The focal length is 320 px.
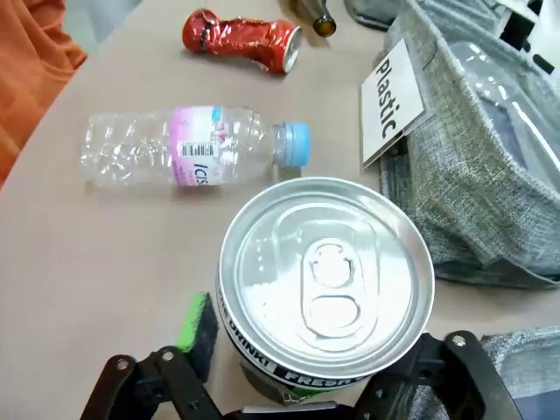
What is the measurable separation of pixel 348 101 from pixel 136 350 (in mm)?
284

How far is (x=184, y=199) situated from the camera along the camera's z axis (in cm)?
22.5

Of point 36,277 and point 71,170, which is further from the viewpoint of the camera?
point 71,170

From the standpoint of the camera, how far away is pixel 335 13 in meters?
0.405

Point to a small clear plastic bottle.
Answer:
[193, 149]

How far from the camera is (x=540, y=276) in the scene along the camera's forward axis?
0.537 ft

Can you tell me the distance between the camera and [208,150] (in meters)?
0.194

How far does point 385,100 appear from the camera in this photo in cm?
25.0

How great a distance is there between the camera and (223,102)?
0.279 m

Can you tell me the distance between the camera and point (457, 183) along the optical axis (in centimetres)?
16.0

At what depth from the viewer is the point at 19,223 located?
19.9cm

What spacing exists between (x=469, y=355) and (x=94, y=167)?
0.236 m

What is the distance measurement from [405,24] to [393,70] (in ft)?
0.174

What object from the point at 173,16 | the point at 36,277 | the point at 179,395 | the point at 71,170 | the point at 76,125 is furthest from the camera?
the point at 173,16

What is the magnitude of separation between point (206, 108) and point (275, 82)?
0.412 ft

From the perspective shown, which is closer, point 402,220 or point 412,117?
point 402,220

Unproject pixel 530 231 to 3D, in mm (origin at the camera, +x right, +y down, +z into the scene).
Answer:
(142, 9, 140)

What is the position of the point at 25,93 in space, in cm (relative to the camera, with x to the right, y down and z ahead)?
(-28.1, -13.4, 25.0)

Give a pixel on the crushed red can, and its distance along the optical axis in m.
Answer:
(241, 39), 0.285 m
